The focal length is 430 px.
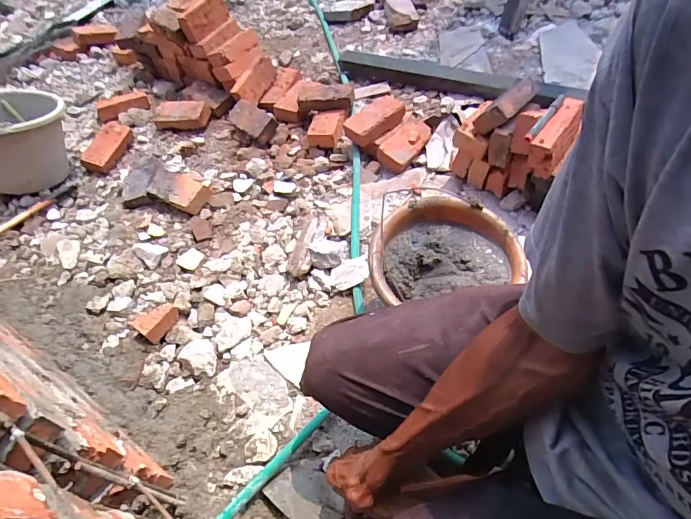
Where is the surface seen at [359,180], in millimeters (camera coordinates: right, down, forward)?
(34, -198, 1063)

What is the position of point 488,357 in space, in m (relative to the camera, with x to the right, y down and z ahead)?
(0.131, 0.090, 0.392)

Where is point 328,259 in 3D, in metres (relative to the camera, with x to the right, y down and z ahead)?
(-0.036, -0.001, 0.887)

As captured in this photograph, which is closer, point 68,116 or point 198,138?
point 198,138

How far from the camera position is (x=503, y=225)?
73.6 cm

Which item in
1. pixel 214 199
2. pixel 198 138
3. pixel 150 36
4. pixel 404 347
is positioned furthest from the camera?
pixel 150 36

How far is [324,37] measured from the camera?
1693 mm

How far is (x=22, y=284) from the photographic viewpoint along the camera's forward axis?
0.98 metres

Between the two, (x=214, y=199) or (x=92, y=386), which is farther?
(x=214, y=199)

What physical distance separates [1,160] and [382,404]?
1172mm

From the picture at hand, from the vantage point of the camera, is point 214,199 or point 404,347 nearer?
point 404,347

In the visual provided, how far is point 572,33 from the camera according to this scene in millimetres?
1462

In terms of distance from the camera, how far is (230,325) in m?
0.86

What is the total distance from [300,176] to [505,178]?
1.728ft

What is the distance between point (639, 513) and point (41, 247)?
124.9cm

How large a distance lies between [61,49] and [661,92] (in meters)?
2.28

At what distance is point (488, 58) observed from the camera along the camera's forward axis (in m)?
1.40

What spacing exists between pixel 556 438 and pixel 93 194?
4.152 feet

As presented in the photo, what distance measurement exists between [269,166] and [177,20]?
2.002ft

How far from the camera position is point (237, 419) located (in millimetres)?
733

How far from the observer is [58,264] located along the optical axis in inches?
40.20

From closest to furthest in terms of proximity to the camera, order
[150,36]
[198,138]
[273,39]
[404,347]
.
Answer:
[404,347] < [198,138] < [150,36] < [273,39]

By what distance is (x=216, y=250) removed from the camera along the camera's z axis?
3.311ft
